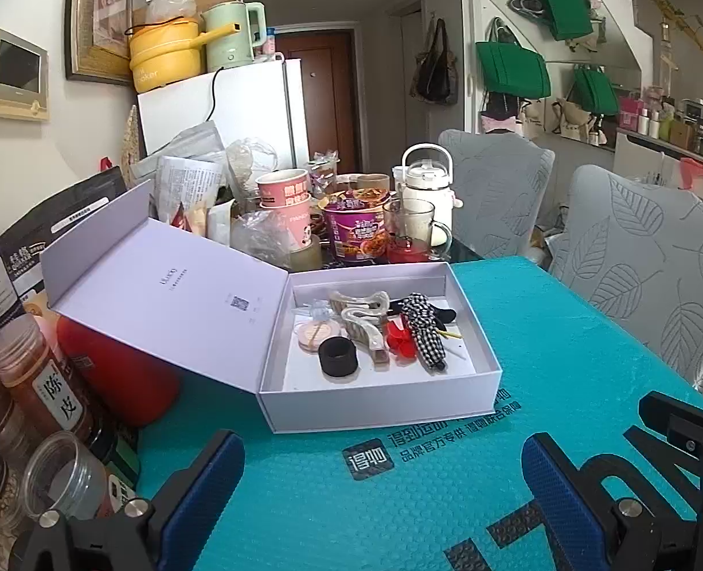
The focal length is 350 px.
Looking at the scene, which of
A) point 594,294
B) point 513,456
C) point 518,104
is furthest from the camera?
point 518,104

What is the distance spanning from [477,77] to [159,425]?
6.922 feet

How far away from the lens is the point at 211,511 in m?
0.08

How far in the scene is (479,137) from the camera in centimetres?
93.8

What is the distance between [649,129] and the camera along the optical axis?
1.07m

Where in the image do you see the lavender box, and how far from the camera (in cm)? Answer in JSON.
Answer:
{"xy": [382, 398], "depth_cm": 29.6}

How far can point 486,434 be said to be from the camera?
290mm

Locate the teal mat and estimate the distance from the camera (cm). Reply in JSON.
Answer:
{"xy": [410, 518], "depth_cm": 22.9}

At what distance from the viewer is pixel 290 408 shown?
0.30 metres

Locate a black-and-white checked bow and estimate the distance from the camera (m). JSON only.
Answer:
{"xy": [425, 329], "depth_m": 0.377}

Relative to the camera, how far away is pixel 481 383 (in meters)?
0.29

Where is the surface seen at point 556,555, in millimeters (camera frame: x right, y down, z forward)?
(155, 201, 174)

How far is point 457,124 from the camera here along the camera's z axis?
194.7 cm

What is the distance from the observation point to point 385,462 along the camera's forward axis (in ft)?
0.92

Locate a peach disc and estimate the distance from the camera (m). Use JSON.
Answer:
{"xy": [313, 335], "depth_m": 0.421}

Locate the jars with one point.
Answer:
(37, 380)

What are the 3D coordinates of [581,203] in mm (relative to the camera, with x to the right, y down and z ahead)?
(425, -169, 549)

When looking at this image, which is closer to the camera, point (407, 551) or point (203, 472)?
point (203, 472)

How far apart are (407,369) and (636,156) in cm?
166.1

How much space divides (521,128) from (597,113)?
2.648 feet

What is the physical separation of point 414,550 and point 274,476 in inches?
5.50

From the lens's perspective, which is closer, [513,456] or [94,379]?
[513,456]
